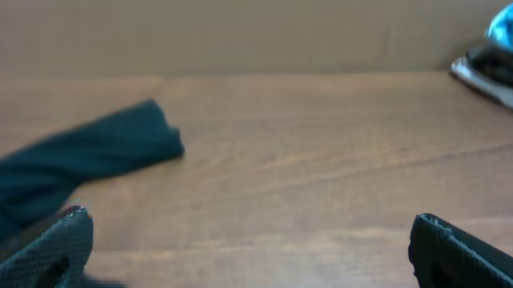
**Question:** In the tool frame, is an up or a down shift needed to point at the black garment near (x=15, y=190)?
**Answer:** Down.

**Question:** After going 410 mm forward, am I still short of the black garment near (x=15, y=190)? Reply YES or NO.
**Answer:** NO.

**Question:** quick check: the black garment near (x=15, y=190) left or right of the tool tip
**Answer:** Left.

